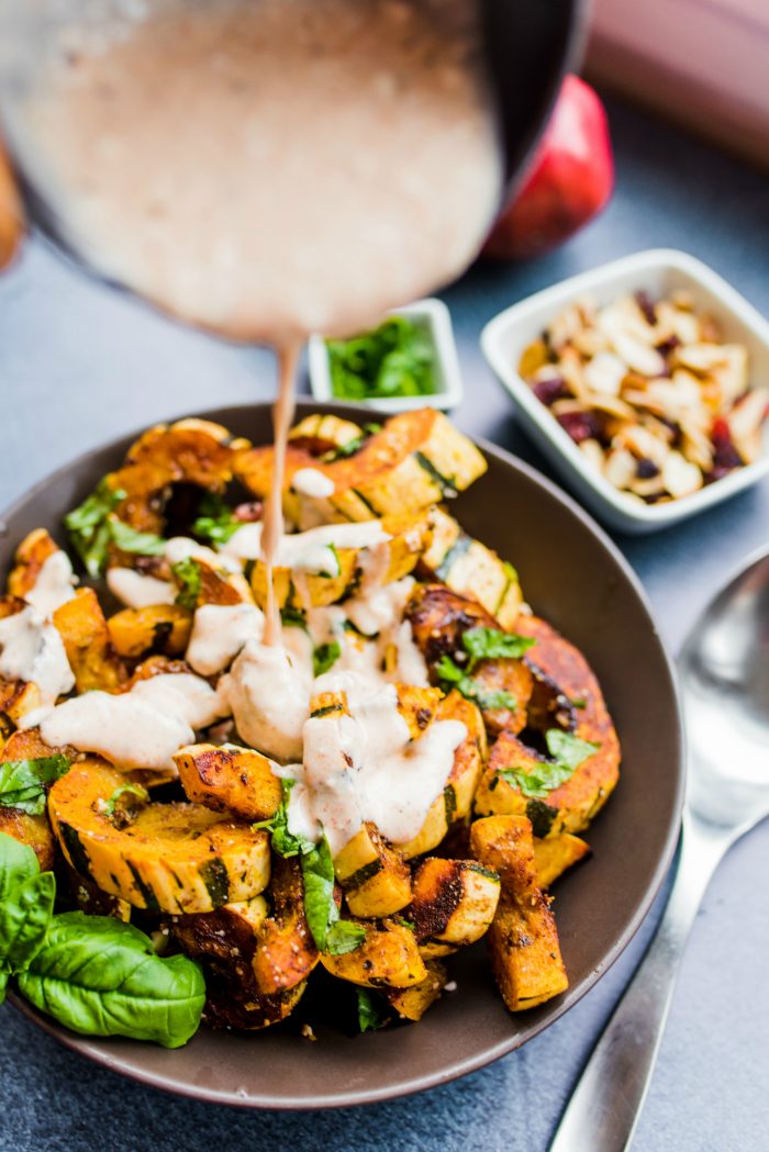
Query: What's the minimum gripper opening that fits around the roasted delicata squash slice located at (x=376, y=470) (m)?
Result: 0.028 meters
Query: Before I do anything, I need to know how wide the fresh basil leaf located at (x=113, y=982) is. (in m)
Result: 0.034 meters
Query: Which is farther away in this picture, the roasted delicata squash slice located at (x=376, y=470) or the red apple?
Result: the red apple
